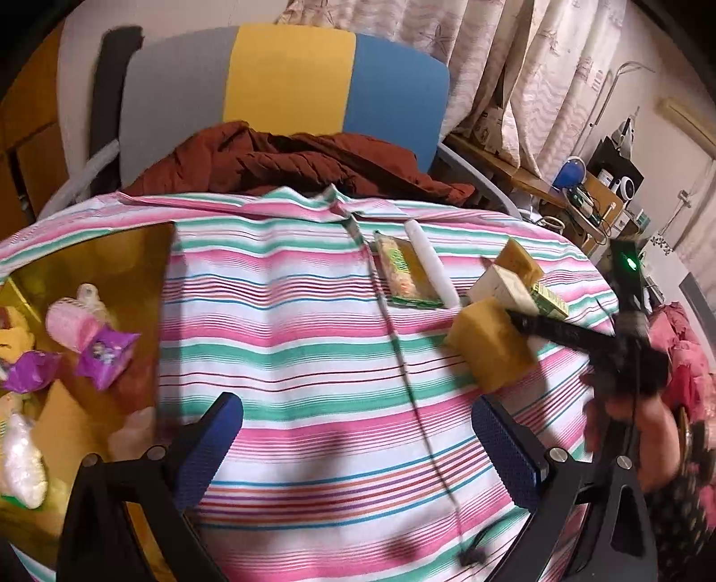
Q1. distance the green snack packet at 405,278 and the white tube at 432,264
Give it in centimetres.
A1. 3.1 centimeters

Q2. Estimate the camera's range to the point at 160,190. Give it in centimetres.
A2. 34.1 centimeters

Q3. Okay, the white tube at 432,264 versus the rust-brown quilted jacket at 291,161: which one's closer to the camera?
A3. the white tube

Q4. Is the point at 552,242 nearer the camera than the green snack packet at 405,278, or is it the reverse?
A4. the green snack packet at 405,278

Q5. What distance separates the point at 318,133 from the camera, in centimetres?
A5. 73.3 centimeters

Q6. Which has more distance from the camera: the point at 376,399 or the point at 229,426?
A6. the point at 376,399

